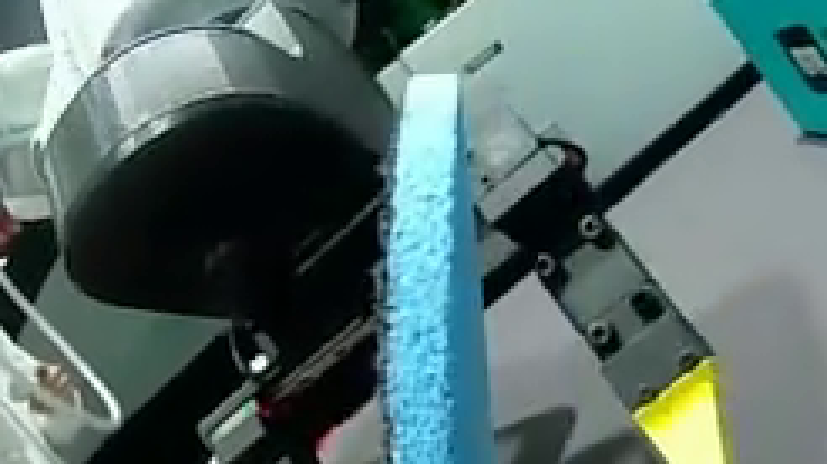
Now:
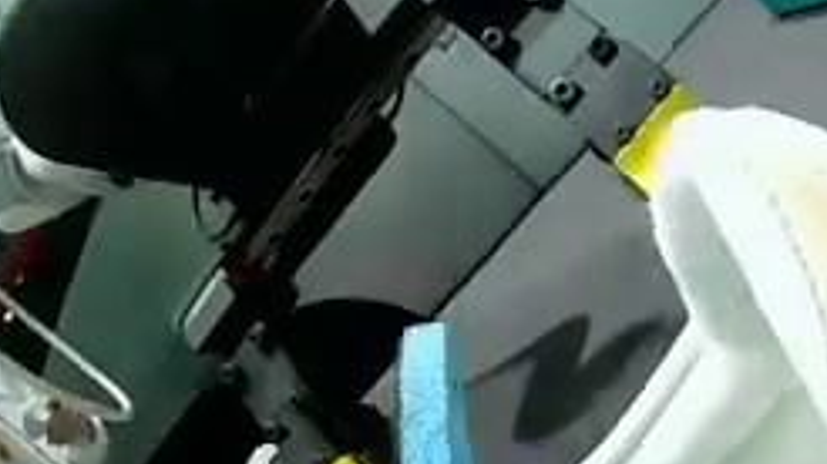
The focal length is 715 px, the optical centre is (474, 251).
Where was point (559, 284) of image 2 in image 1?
[551, 364]
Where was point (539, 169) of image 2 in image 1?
hidden
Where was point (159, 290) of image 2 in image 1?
hidden
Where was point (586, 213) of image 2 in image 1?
hidden
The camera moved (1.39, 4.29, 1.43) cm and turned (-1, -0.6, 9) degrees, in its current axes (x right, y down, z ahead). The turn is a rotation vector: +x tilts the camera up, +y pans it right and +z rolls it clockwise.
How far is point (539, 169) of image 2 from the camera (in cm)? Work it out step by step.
In image 1: hidden, so can't triangulate
Depth by eye: about 254.9 cm
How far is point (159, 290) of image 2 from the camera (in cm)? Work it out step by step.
In image 1: hidden, so can't triangulate
Depth by eye: about 260.9 cm
